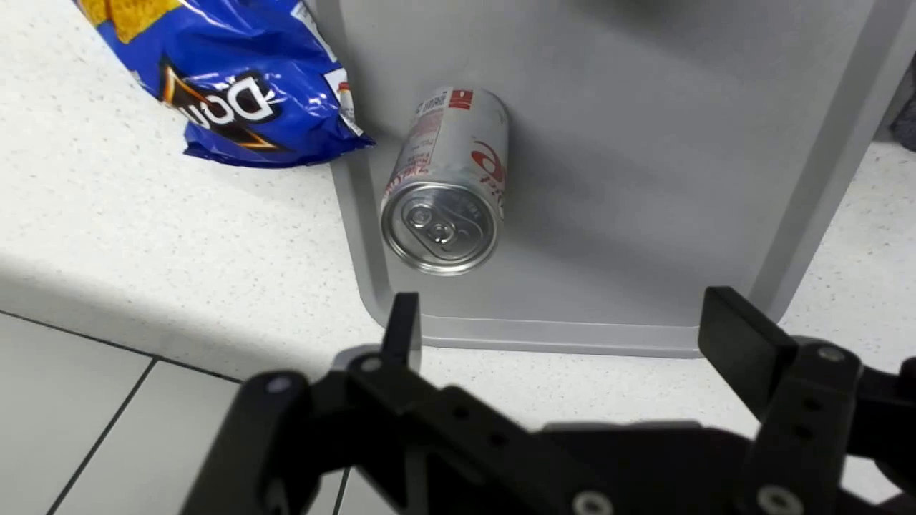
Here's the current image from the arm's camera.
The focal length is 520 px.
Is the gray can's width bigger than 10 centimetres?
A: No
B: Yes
A: No

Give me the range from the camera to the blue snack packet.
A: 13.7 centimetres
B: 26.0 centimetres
B: 26.0 centimetres

